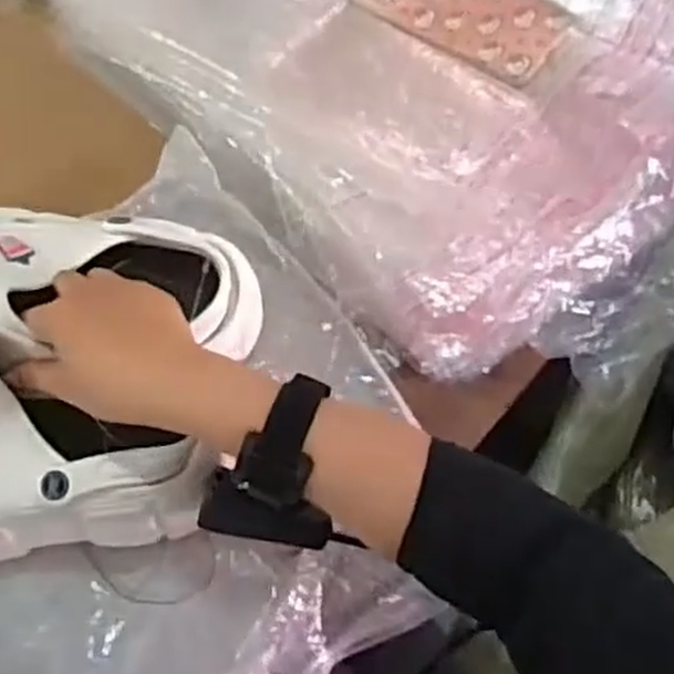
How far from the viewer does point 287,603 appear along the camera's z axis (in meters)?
0.471

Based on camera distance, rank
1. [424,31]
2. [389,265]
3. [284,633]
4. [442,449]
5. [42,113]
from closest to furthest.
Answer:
1. [442,449]
2. [284,633]
3. [389,265]
4. [424,31]
5. [42,113]

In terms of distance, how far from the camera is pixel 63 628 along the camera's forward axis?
492mm

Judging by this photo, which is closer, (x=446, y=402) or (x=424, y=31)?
(x=446, y=402)

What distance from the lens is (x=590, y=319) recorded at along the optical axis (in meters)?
0.567

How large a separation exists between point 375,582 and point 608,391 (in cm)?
21.1

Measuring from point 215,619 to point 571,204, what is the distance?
34.0 centimetres

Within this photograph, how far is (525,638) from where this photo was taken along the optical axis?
1.277ft

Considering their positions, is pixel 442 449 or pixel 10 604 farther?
pixel 10 604

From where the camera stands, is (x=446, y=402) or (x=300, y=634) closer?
(x=300, y=634)

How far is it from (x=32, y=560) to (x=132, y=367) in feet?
0.526

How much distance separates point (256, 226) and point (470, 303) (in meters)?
0.163

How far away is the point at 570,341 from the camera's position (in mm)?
570

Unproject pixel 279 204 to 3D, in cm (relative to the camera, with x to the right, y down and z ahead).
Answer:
(-4.0, -9.1, 59.8)

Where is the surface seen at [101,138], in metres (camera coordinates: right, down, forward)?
(-0.202, -0.169, 0.740)

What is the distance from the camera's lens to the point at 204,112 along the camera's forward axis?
2.055 ft

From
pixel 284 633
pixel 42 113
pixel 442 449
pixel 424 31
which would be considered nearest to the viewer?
pixel 442 449

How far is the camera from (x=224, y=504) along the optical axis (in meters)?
0.459

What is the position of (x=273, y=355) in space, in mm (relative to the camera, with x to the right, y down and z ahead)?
(-43, 13, 577)

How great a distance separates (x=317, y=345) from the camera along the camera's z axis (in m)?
0.578

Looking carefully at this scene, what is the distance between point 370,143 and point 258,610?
0.305 metres

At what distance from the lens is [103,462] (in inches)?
18.20

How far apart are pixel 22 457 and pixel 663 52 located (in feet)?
1.721
